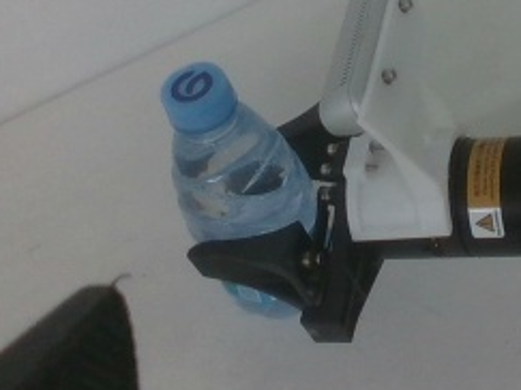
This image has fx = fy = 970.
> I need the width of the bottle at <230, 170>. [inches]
2.1
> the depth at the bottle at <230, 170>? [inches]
17.6
